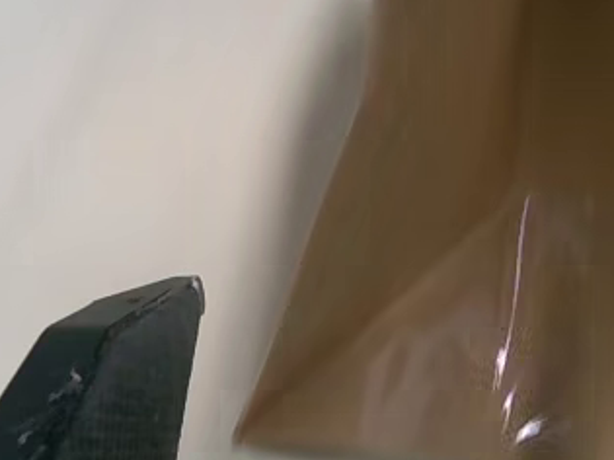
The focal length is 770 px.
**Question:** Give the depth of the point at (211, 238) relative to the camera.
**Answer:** I'd say 0.22 m.

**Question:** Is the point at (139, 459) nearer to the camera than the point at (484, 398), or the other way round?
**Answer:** Going with the point at (139, 459).

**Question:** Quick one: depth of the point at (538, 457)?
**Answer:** Close to 0.17 m.

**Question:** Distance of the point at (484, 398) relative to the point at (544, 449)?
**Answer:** 0.02 m

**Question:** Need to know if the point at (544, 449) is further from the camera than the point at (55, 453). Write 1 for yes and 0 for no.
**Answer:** 1

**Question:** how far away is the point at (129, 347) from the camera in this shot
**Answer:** 0.08 m, roughly.

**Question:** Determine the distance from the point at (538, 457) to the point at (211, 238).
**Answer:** About 0.10 m, straight-line.

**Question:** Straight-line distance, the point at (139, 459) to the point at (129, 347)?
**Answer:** Close to 0.01 m.

